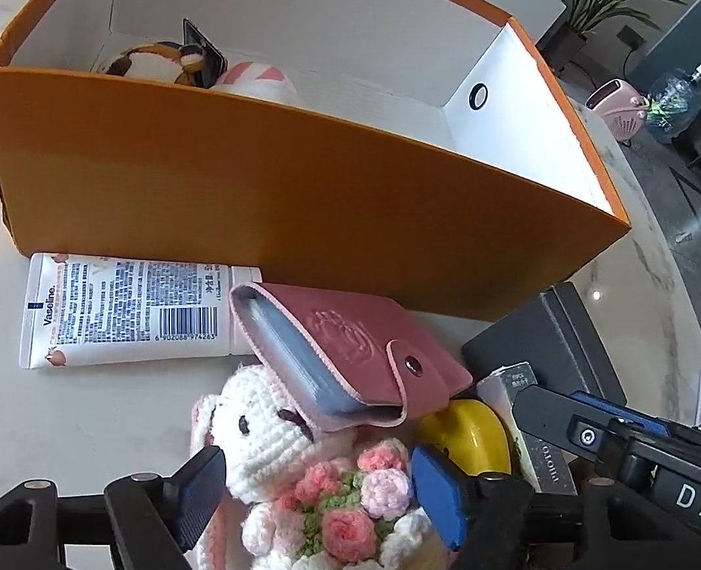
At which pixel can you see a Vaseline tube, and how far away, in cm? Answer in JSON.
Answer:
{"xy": [124, 310], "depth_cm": 19.7}

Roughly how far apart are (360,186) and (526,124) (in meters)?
0.19

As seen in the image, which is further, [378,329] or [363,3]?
[363,3]

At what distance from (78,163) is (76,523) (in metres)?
0.13

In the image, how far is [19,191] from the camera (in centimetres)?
16.6

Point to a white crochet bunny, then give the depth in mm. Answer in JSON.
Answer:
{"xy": [275, 425], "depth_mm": 167}

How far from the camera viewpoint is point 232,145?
0.17 metres

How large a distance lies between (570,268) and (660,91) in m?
2.54

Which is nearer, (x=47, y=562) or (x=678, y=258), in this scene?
(x=47, y=562)

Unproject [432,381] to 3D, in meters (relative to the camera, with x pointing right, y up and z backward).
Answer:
(0.035, -0.040, -0.202)

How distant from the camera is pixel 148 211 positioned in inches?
7.46

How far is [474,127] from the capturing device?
1.228 feet

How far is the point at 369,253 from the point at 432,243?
0.03m

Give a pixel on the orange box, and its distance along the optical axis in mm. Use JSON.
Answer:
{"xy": [295, 189], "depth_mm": 189}

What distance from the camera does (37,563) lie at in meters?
0.05

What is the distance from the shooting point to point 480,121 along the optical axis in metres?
0.37

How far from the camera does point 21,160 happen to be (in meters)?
0.15

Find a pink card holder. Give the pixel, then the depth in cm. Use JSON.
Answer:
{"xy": [354, 360], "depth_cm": 17.7}

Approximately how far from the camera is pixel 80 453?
176mm

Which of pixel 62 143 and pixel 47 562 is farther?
pixel 62 143

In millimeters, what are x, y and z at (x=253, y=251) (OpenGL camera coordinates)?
(-44, 16, -222)
